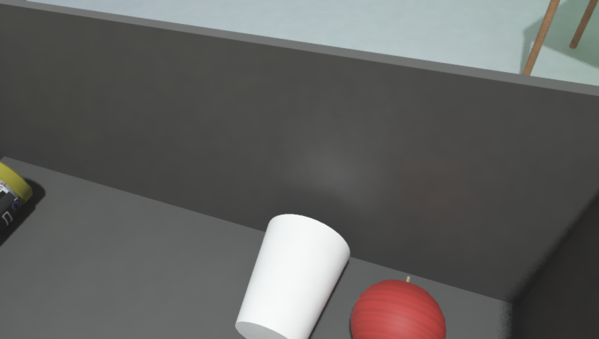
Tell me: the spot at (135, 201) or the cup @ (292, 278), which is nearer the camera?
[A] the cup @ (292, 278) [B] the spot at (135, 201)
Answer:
[A] the cup @ (292, 278)
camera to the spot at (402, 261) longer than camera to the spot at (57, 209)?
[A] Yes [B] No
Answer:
[B] No
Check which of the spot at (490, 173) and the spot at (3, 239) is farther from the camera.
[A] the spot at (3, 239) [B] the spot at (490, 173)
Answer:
[A] the spot at (3, 239)
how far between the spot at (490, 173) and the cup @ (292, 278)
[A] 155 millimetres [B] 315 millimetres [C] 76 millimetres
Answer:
[A] 155 millimetres
